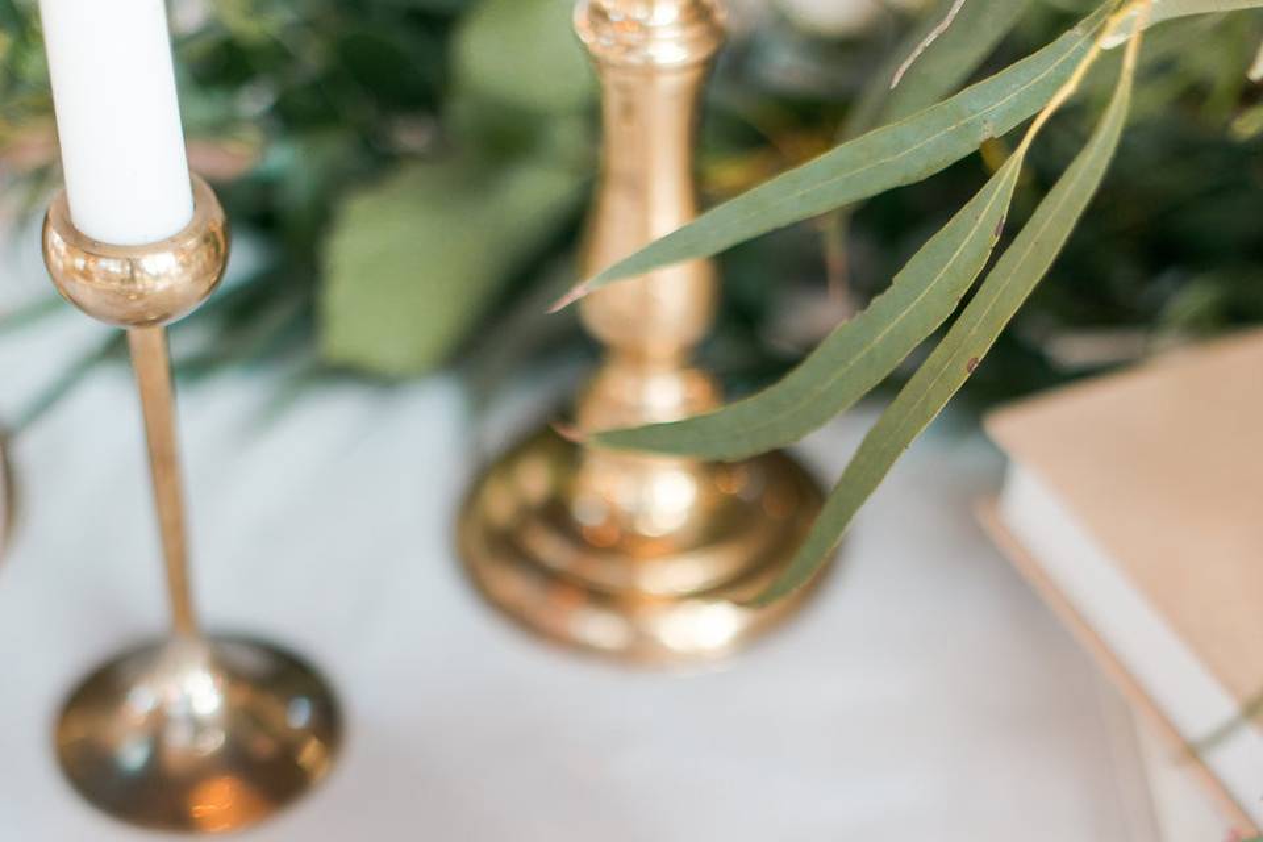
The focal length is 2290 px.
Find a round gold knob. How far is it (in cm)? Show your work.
Position in the image: (138, 266)
Endpoints: (50, 274), (226, 258)
Size in pixels = sqrt((226 - 50)^2 + (274 - 258)^2) = 177 px
Real size: about 3.0 cm
Depth = focal length * real size / size in pixels = 2290 * 3.0 / 177 = 38.8 cm
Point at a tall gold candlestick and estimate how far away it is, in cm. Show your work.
Position in the image: (186, 680)
Endpoints: (133, 249), (212, 828)
Size in pixels = sqrt((212 - 133)^2 + (828 - 249)^2) = 584 px
Real size: about 11.5 cm
Depth = focal length * real size / size in pixels = 2290 * 11.5 / 584 = 45.1 cm
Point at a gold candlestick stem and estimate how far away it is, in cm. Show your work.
Position in the image: (165, 466)
Endpoints: (149, 326), (186, 634)
Size in pixels = sqrt((186 - 149)^2 + (634 - 326)^2) = 310 px
Real size: about 5.7 cm
Depth = focal length * real size / size in pixels = 2290 * 5.7 / 310 = 42.1 cm
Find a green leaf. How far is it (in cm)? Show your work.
Position in the image: (961, 344)
Endpoints: (771, 600), (1130, 67)
Size in pixels = sqrt((1130 - 771)^2 + (600 - 67)^2) = 643 px
Real size: about 10.4 cm
Depth = focal length * real size / size in pixels = 2290 * 10.4 / 643 = 37.0 cm
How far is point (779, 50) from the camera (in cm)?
57.4
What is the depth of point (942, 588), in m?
0.509
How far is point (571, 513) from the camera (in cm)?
51.1
